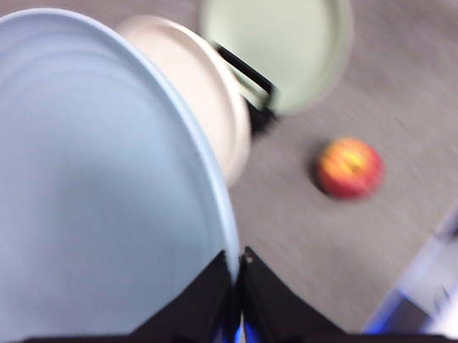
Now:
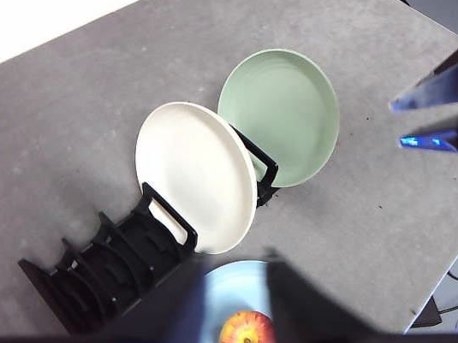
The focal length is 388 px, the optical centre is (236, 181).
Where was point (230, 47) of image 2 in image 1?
out of view
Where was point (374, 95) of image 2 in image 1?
out of view
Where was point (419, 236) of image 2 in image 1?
[448, 156]
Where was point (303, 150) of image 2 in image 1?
[308, 68]
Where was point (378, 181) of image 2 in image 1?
[401, 96]
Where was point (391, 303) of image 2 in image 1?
[415, 233]
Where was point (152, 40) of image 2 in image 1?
out of view
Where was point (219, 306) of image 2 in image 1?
hidden
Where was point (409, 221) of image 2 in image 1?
[437, 140]
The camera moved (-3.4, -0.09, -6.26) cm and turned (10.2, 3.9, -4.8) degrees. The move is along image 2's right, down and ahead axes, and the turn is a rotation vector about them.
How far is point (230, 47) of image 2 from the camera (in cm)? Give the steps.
In image 1: out of view, so can't triangulate
Estimated depth ≈ 79.3 cm
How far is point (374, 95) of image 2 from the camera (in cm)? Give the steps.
In image 1: out of view, so can't triangulate
Estimated depth ≈ 75.2 cm
